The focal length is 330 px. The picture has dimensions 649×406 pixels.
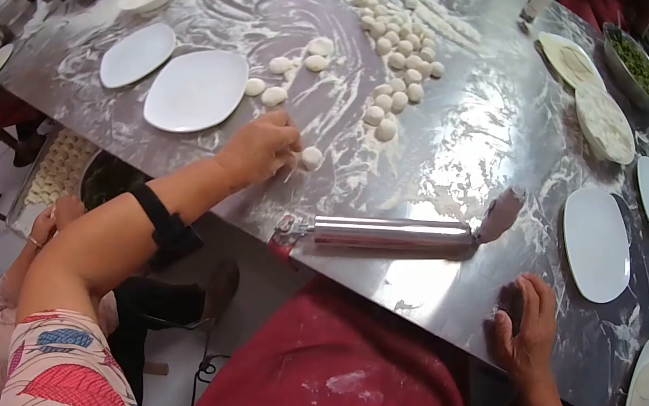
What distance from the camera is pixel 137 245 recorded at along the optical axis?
275 millimetres

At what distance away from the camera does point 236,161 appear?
0.36 meters

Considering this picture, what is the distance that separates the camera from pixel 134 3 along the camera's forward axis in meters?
0.59

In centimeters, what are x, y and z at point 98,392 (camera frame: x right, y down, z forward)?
(-13.7, 12.2, 14.6)

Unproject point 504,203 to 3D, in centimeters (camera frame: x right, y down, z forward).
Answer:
(20.6, -0.2, 33.4)

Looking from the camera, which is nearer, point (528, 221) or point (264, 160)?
point (264, 160)

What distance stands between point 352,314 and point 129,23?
81.6cm

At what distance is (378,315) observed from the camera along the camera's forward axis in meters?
0.43

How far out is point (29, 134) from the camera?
3.333ft

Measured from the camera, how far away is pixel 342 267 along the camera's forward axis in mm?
409

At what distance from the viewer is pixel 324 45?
0.55 meters

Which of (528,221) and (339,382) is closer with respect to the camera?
(339,382)

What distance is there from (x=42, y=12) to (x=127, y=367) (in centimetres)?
115.5

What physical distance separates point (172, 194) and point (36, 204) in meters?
0.86

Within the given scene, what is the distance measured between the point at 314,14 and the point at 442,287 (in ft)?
1.80

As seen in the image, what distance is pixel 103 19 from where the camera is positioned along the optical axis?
644 mm

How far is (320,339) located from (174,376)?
0.73 m

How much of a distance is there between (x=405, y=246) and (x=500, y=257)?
0.498 feet

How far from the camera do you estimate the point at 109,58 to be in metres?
0.54

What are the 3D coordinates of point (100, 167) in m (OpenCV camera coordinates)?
(-0.609, -0.106, 0.751)
